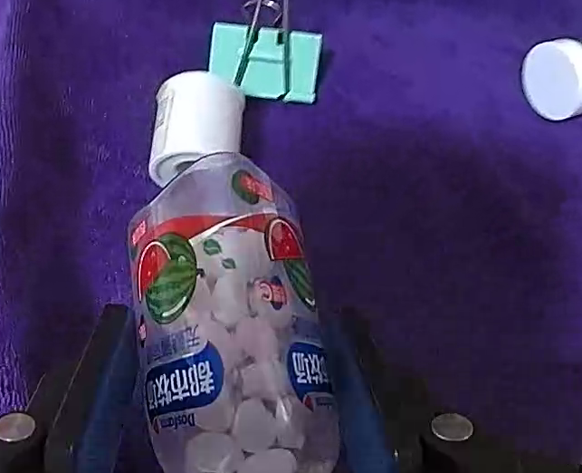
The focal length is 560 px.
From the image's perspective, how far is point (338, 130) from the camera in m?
0.210

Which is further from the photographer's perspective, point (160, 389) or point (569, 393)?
point (569, 393)

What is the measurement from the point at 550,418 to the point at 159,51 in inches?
7.93

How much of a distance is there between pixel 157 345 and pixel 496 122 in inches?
7.45

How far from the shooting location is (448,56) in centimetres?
24.2

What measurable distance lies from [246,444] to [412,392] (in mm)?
28

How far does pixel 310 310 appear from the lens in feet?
0.345

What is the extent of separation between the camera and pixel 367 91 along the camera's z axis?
222mm

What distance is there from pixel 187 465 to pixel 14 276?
0.253 ft

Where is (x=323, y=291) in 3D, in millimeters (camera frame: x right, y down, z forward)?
(11, 18, 181)

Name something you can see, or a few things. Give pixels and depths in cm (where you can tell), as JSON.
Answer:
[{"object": "small white roll", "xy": [195, 128], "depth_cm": 16.6}, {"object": "clear candy bottle", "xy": [229, 355]}, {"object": "purple towel", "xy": [464, 203], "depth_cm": 20.8}, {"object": "mint binder clip", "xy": [267, 64], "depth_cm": 20.2}]

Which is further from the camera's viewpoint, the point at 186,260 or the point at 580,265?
the point at 580,265

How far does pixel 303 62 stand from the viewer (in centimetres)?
20.3

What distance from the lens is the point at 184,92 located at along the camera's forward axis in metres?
0.171

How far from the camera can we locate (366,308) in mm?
182

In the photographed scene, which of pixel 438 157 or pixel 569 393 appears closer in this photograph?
pixel 569 393

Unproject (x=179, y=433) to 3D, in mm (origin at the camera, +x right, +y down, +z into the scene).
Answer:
(-18, 34, 90)

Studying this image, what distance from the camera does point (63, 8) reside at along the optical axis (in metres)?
0.187
